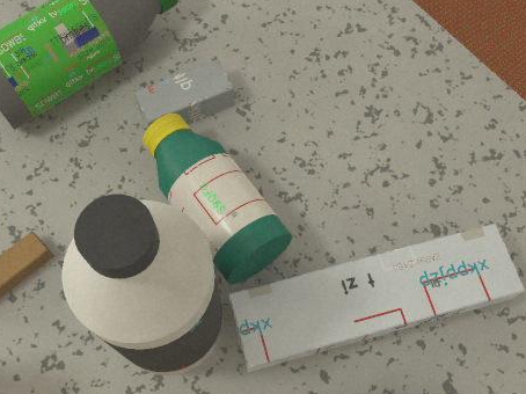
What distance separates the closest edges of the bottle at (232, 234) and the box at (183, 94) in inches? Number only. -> 0.3
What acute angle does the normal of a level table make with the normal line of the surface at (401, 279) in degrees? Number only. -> 0
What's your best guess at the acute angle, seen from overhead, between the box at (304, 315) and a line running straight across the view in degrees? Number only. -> 16
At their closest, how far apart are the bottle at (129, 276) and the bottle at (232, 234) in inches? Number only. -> 0.3
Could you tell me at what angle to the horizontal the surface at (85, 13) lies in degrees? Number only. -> 20
